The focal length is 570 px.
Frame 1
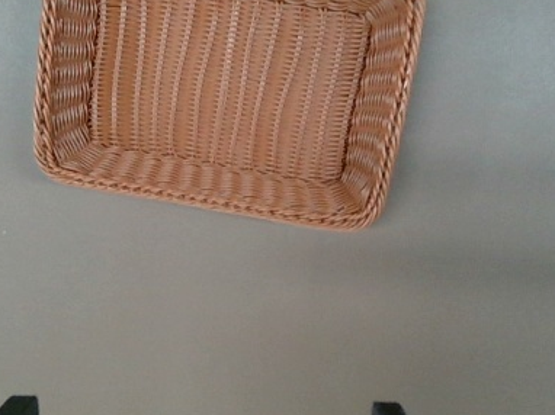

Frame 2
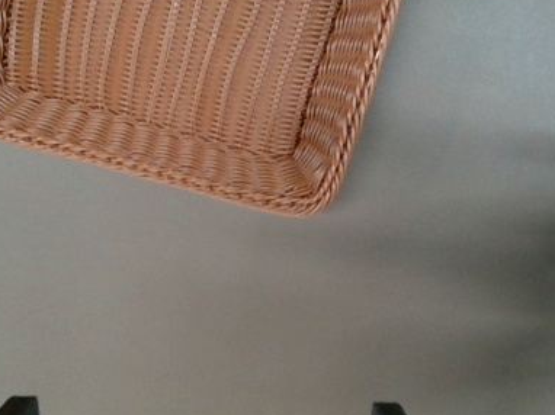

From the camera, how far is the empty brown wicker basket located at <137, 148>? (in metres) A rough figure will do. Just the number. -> 0.48
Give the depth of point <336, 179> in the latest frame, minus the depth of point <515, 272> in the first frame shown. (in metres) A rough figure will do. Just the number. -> -0.16
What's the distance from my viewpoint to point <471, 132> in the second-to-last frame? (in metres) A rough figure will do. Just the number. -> 0.61
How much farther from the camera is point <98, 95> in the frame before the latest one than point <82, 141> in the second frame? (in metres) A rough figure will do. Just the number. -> 0.11
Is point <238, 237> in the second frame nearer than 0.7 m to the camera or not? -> yes
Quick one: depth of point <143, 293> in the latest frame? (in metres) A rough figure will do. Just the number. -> 0.57
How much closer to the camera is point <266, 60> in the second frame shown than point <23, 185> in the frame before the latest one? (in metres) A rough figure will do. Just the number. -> 0.10
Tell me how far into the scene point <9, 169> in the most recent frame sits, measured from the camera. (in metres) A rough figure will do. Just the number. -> 0.52
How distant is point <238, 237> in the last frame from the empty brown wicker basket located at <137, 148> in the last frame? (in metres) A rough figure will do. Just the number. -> 0.14
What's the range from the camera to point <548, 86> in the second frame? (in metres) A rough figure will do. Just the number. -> 0.54
